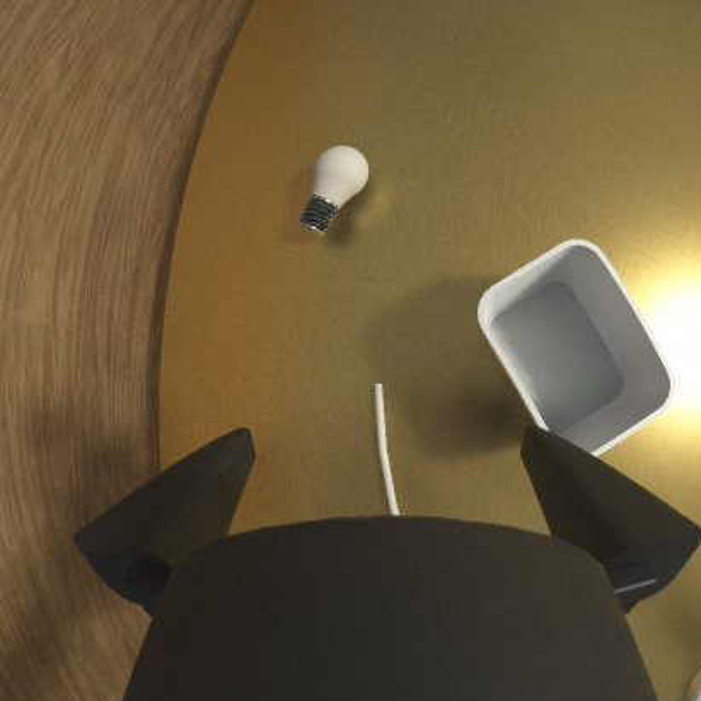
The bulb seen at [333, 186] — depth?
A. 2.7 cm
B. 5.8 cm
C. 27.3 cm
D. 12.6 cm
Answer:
C
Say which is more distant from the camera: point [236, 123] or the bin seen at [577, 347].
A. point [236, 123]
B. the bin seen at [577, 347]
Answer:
A
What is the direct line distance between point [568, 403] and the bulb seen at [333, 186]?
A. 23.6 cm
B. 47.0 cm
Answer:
A
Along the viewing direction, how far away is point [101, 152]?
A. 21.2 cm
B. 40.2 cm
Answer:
B
